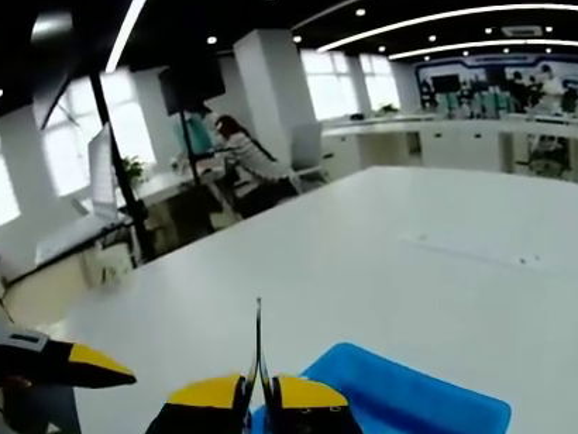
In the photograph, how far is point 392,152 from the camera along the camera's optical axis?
349.5cm

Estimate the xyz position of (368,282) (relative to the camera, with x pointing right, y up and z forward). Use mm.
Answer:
(119, -96, 424)

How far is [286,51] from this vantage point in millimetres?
3809

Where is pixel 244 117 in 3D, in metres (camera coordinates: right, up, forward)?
(-0.686, 1.607, 4.581)

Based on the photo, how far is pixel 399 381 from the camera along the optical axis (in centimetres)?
20.3

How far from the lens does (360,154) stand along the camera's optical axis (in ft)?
10.283

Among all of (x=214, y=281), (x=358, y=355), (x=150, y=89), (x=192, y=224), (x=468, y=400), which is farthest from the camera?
(x=150, y=89)

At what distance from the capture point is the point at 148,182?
2.721 meters

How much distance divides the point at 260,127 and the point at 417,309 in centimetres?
414.2

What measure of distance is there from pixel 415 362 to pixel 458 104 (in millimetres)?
5537

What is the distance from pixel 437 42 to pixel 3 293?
8.314m

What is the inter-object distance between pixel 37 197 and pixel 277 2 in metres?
4.070

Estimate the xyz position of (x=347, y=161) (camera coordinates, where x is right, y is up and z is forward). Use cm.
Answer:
(66.8, 62.9, 329.6)

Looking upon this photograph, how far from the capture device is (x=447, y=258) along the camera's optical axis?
1.427 ft

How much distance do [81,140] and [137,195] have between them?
2254 millimetres

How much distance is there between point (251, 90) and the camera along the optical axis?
4.018 m

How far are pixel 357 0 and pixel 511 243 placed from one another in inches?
162.07

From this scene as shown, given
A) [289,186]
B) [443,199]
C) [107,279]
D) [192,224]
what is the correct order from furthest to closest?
[192,224] → [289,186] → [443,199] → [107,279]

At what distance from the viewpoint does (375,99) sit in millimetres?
5641

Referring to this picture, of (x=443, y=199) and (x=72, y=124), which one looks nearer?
(x=443, y=199)

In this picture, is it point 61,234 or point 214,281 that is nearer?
point 214,281

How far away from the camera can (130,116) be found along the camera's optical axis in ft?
12.055

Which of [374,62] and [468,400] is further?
[374,62]
